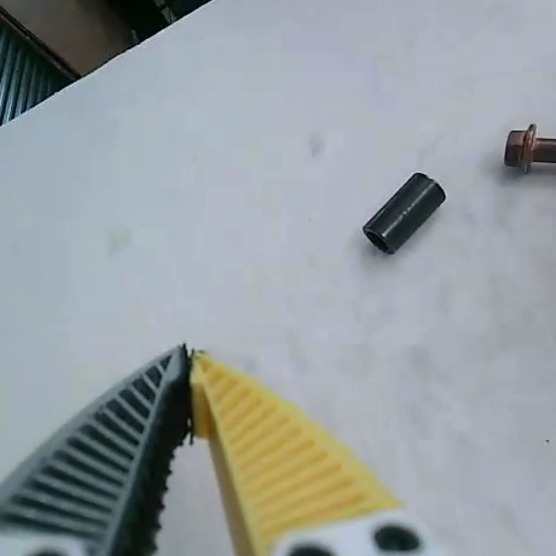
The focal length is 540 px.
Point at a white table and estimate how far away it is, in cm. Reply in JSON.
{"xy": [77, 192], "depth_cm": 44.1}
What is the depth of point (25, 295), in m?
0.397
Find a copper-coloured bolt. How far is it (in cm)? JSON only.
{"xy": [543, 151], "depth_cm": 23.9}
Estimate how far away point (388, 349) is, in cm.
23.7
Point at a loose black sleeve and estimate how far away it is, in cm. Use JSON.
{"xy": [405, 212], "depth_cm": 25.0}
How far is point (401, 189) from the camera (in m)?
0.259
